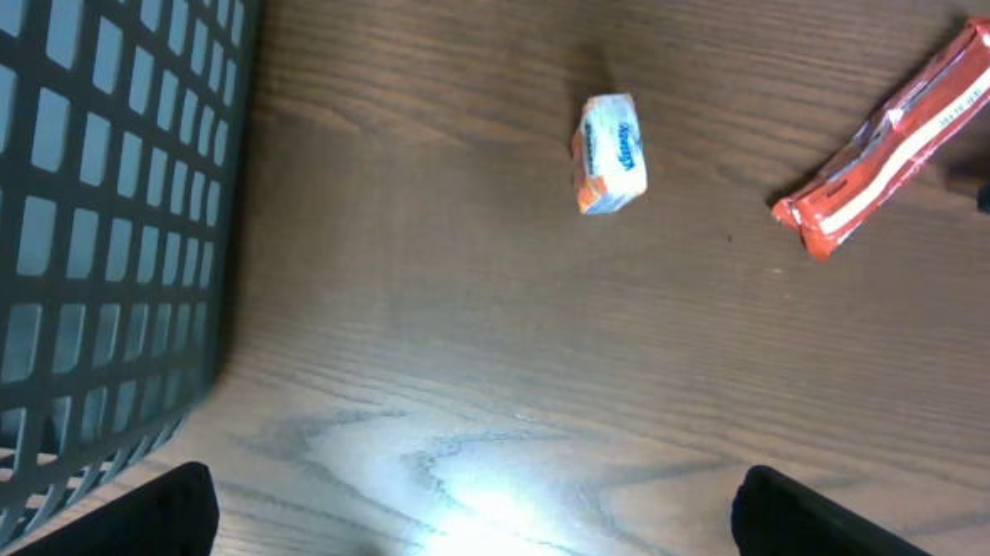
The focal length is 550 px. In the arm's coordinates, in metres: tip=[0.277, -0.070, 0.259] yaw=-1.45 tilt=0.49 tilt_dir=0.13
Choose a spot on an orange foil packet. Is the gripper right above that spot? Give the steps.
Orange foil packet: pixel (948, 91)
Where the gripper would land: (471, 369)
Error right in the image ≈ 0.308 m
Error up in the image ≈ 0.182 m
Image right, in the arm's axes = (cos(yaw), sin(yaw)) = (cos(-1.45), sin(-1.45)) = (0.121, -0.993)
Image up, in the arm's axes = (-sin(yaw), cos(yaw)) = (0.993, 0.121)
Move = error right × image right + error up × image up = 0.308 × (0.121, -0.993) + 0.182 × (0.993, 0.121) = (0.218, -0.284) m
New position = tip + move = (0.277, -0.070) + (0.218, -0.284) = (0.495, -0.354) m
Distance to move = √(0.218² + (-0.284)²) = 0.358 m
Lined up (within 0.02 m)? 0.358 ≥ 0.02, so no
